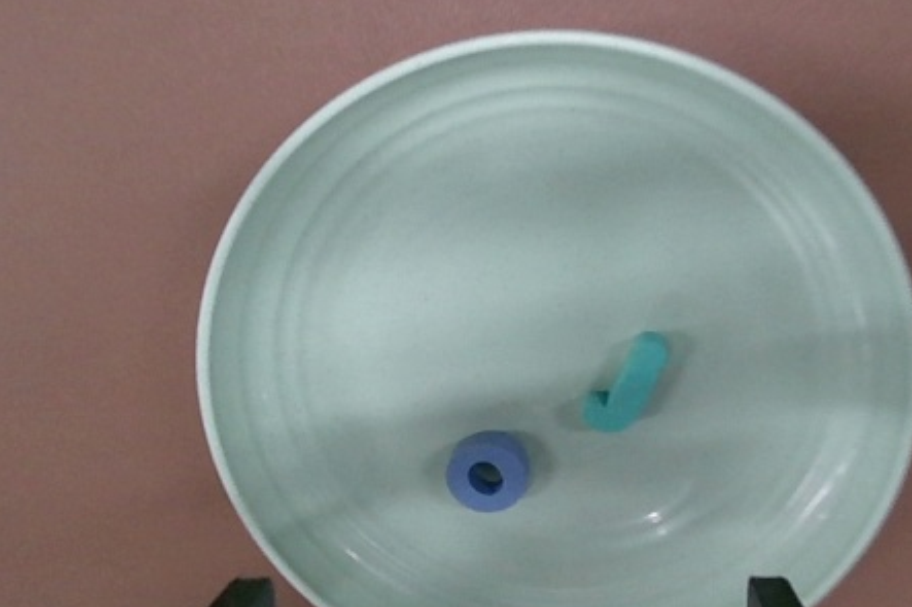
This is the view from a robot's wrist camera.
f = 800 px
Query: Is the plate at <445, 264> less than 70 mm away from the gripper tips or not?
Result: no
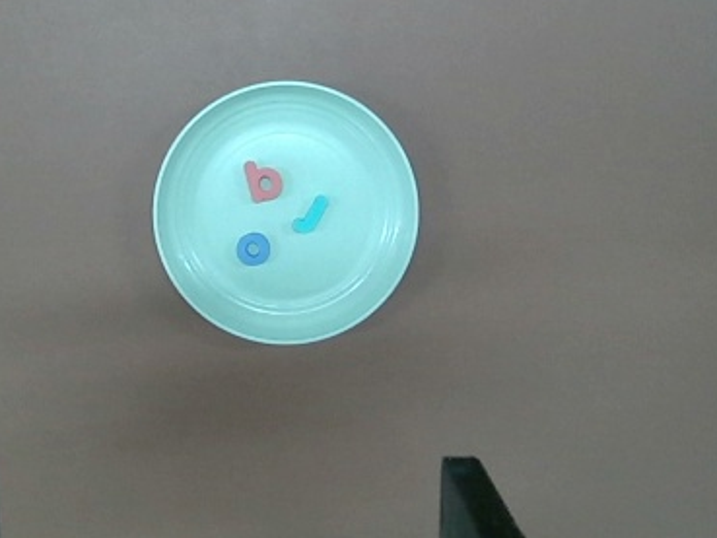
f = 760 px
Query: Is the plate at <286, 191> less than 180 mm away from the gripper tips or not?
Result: no
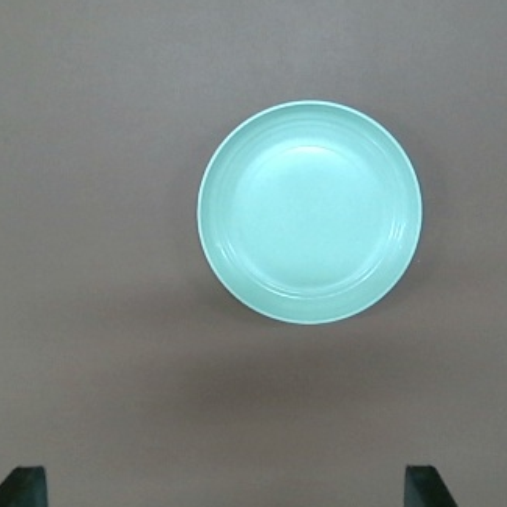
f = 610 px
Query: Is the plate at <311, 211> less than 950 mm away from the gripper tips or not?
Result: yes
